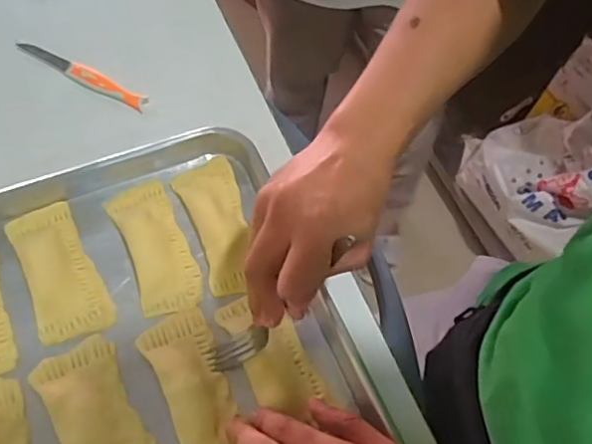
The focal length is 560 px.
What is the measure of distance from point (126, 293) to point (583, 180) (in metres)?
0.96

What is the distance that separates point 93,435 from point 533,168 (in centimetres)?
115.0

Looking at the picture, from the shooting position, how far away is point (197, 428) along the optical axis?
0.41 metres

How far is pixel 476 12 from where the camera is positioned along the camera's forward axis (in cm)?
37.8

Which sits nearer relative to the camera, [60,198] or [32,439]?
[32,439]

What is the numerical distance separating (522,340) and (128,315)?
0.29m

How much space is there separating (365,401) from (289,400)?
6.9 centimetres

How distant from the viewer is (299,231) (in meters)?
0.33

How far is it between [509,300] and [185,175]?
0.29 m

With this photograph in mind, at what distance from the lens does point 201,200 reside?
48.6cm

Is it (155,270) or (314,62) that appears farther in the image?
(314,62)

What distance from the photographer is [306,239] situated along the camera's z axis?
32.7cm

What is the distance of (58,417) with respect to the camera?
385 millimetres

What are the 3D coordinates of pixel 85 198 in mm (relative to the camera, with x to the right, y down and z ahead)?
(-186, -21, 490)

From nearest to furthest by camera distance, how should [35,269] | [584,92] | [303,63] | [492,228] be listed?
[35,269]
[303,63]
[584,92]
[492,228]

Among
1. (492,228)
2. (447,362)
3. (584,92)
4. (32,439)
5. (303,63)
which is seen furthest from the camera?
(492,228)

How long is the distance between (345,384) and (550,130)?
110.9 centimetres

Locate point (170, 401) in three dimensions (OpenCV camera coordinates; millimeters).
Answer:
(-92, 131, 409)

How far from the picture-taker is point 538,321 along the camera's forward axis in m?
0.37

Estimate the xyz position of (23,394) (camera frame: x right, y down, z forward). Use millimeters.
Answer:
(-202, 128, 409)

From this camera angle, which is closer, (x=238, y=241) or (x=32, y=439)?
(x=32, y=439)

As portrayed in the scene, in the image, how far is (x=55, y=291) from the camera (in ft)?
1.47

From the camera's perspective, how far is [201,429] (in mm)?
405
